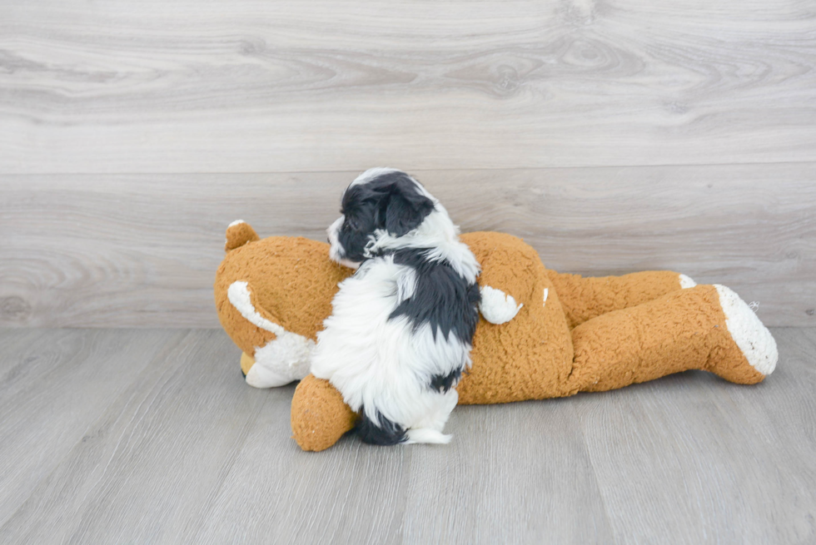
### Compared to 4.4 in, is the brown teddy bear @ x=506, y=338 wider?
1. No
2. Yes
2

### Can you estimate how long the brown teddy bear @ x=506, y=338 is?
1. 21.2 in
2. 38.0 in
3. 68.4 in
1

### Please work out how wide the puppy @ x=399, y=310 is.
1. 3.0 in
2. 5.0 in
2

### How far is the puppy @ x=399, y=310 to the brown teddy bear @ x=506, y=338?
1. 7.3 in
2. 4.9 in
2

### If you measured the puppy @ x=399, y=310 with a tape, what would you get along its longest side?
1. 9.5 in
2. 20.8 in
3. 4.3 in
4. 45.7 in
1

